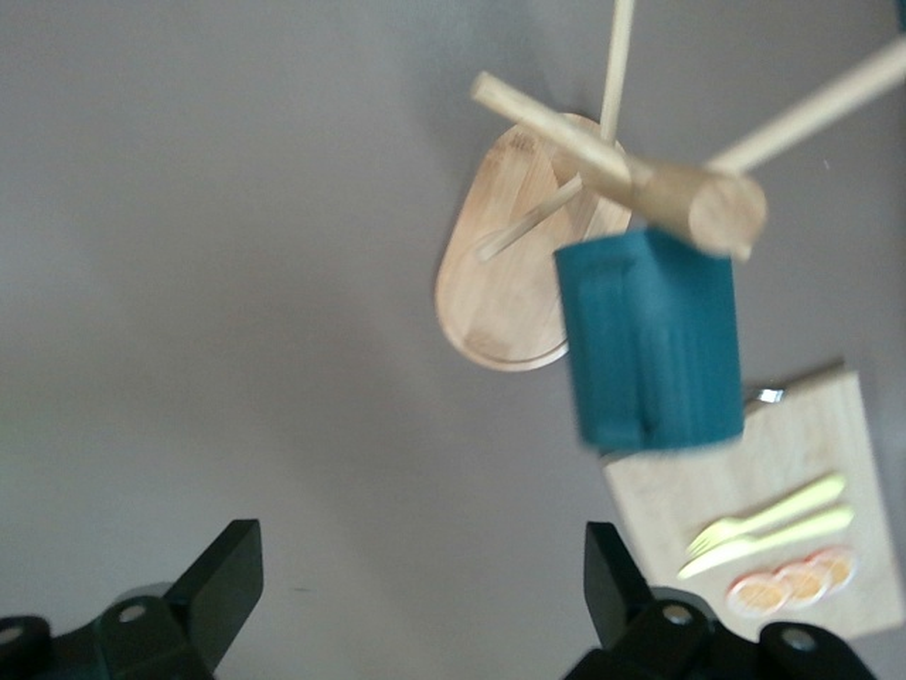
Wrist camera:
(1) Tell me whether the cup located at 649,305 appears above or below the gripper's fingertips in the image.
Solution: above
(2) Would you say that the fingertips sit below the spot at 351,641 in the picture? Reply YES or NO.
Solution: NO
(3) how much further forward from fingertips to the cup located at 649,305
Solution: 6.2 cm
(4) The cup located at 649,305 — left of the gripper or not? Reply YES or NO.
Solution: NO
